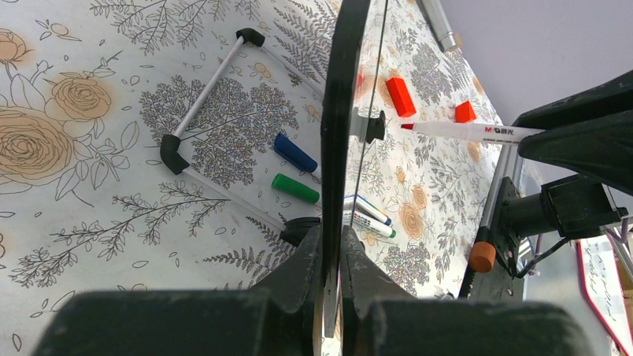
How big is the sideways gap from the hand to the red block at pixel (401, 100), and which way? In cm, please. Use a full sentence.
=> Measured sideways from the fingers, the position of the red block at pixel (401, 100) is 8.7 centimetres right.
From the wrist camera view, is the white marker at pixel (369, 209) on the gripper's left side? (Y/N)
=> N
How far does the arm still need to advance before the fingertips are even with the red block at pixel (401, 100)? In cm, please. Use a full sentence.
=> The fingertips would draw even with the red block at pixel (401, 100) after a forward move of 28.6 centimetres.
